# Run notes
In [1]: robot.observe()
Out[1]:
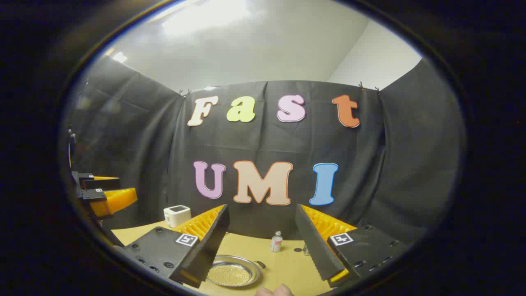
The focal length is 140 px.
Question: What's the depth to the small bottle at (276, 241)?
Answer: about 0.56 m

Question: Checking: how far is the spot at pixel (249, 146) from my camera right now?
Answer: about 0.83 m

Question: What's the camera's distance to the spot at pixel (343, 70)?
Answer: about 1.08 m

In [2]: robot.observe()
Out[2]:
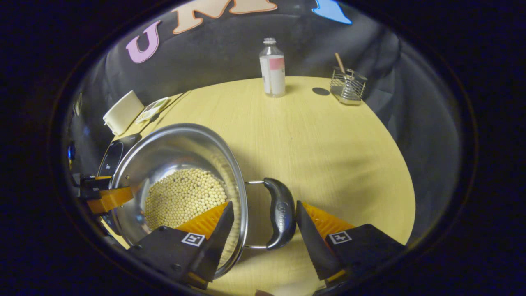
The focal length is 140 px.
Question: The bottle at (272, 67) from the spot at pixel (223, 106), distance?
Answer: about 0.17 m

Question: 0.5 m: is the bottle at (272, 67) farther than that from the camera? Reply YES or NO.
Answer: NO

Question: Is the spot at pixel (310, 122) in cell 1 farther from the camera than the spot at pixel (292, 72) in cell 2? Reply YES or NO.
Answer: YES

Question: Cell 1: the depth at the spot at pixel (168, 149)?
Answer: about 0.94 m

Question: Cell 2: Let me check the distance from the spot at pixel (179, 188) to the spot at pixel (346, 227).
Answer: about 0.25 m

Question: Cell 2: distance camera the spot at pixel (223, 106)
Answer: about 0.33 m

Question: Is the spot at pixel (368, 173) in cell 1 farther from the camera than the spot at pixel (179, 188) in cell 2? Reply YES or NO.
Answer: YES

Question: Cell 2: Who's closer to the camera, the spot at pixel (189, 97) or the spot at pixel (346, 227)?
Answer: the spot at pixel (346, 227)

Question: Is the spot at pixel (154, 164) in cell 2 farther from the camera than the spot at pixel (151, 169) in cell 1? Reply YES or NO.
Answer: NO

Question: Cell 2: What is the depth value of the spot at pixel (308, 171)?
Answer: about 0.20 m

